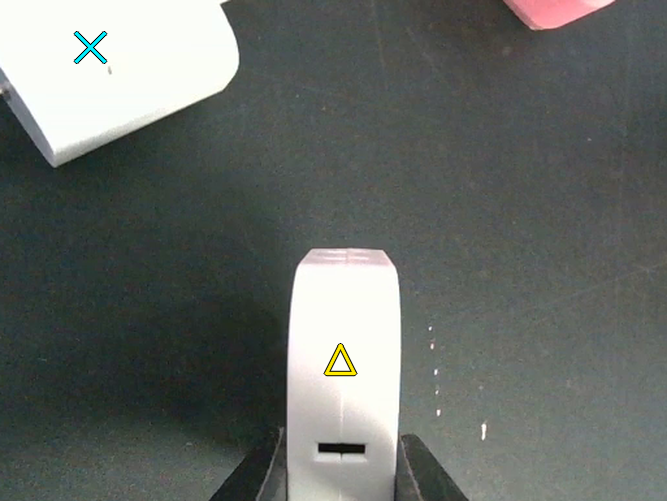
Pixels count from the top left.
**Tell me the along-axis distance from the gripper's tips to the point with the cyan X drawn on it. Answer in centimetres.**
2.8

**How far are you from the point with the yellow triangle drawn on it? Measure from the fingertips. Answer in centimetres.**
2.8

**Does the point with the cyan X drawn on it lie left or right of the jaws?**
left

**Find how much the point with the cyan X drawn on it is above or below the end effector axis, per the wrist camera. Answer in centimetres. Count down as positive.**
-7.0

